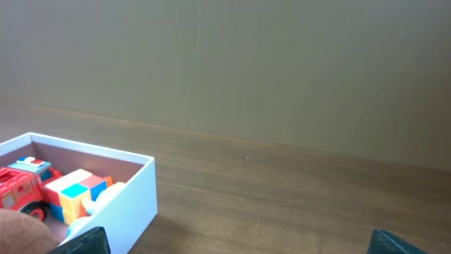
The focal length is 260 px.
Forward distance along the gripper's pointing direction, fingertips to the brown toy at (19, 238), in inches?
3.8 in in the pointing direction.

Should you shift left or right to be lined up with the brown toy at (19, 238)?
It's left for the brown toy at (19, 238).

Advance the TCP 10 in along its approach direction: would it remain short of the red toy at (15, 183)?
Nope.

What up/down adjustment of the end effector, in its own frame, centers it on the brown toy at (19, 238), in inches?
Shift 3.7 in down.

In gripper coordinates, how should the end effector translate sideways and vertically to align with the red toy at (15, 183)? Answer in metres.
The gripper should go 0.254 m to the left and 0.089 m down.

